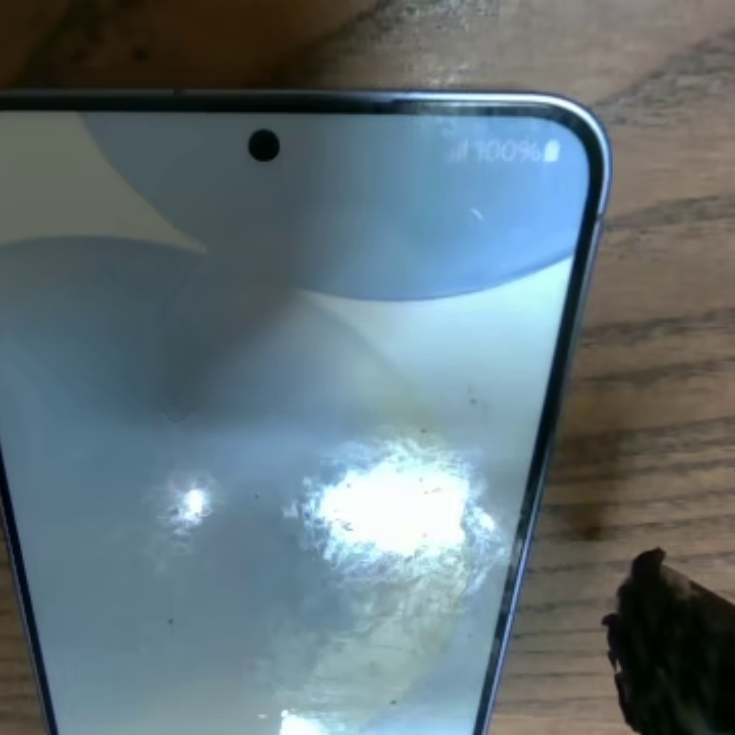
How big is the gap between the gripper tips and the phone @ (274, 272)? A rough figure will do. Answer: Approximately 5 cm
